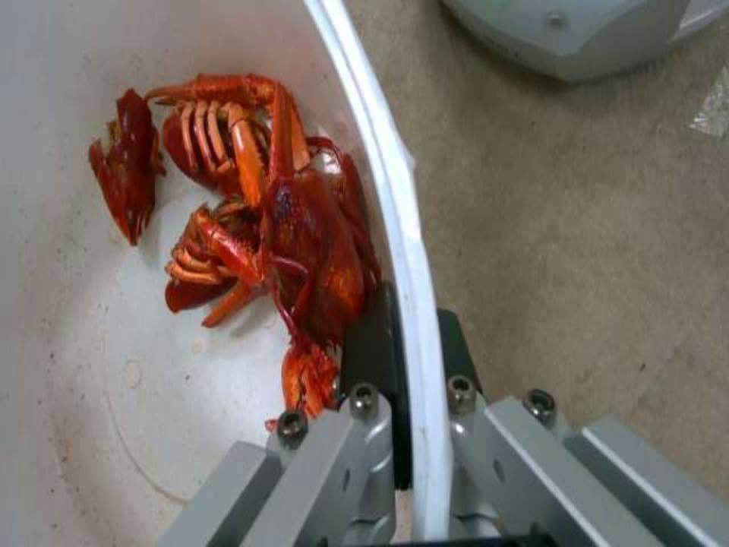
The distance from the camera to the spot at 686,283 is 59.8 centimetres.
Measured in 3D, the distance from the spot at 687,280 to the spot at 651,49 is 28.1 centimetres.
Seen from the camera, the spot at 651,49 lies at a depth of 56.7 centimetres.
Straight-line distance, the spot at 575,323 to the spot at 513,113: 31.0 centimetres.
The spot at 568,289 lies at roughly 65.9 centimetres from the camera.
